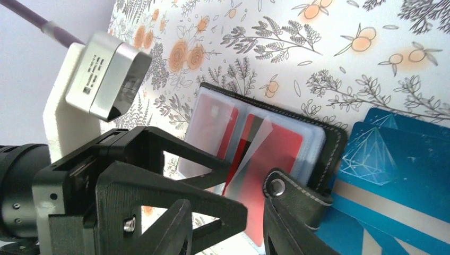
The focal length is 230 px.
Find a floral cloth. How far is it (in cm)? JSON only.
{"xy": [330, 58], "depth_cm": 15.3}
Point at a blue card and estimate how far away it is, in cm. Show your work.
Position in the image: (391, 188)
Opposite edges: (388, 234), (409, 132)
Apparent size = √((409 − 388)² + (234 − 132)²) = 104 px
Physical size ≈ 5.4 cm
Distance = focal length × physical size ÷ apparent size = 230 × 5.4 ÷ 104 = 11.9 cm
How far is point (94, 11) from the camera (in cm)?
52.6
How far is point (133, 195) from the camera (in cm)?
10.4
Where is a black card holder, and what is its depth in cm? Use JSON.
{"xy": [336, 138], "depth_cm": 14.1}
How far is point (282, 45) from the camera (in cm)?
18.2
